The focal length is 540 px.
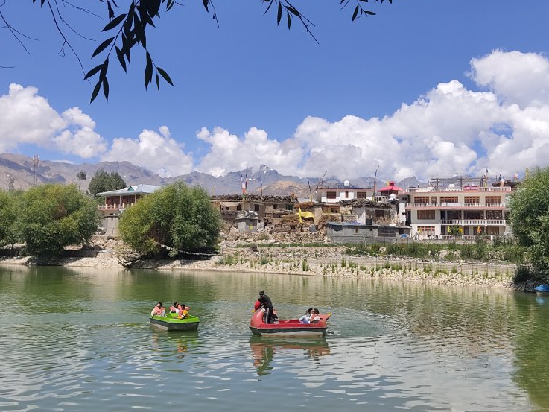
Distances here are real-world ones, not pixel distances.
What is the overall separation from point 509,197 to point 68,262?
192ft

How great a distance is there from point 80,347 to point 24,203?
64599 millimetres

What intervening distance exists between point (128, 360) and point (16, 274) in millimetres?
46812

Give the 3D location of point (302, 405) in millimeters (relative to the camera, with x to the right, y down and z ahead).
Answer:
(731, 5208, 14248)

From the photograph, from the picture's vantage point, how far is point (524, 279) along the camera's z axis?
4563 centimetres

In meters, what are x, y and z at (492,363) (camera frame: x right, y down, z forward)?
(7.76, 5.59, 19.60)

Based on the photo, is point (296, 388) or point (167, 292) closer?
point (296, 388)

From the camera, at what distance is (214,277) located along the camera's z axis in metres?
58.4

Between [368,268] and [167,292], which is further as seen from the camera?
[368,268]

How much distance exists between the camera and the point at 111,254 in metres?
77.4

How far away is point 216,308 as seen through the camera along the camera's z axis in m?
33.4

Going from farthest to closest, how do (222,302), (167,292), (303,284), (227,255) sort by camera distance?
(227,255) > (303,284) > (167,292) > (222,302)

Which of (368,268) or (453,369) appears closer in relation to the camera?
(453,369)

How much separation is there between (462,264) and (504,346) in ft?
105

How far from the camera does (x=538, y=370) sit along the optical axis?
18732 mm

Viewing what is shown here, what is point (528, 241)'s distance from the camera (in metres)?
44.0

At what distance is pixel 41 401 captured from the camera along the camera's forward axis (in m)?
13.9

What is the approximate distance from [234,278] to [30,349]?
3791 centimetres

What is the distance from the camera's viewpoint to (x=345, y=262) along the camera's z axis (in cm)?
6120

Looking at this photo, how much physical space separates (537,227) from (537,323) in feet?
50.8

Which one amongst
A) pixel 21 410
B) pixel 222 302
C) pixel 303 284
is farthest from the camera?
pixel 303 284

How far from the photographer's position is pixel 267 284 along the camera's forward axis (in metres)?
51.2

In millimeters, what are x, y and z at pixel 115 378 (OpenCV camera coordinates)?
(-4801, 5222, 16310)
